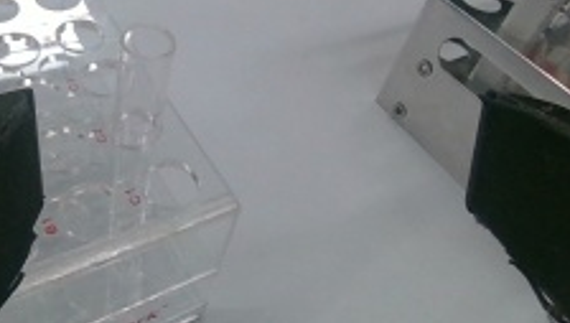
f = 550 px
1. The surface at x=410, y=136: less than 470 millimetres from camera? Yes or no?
yes
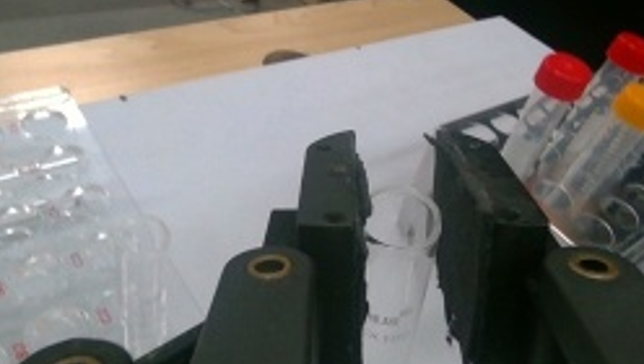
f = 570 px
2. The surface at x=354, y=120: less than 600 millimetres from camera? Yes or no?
yes
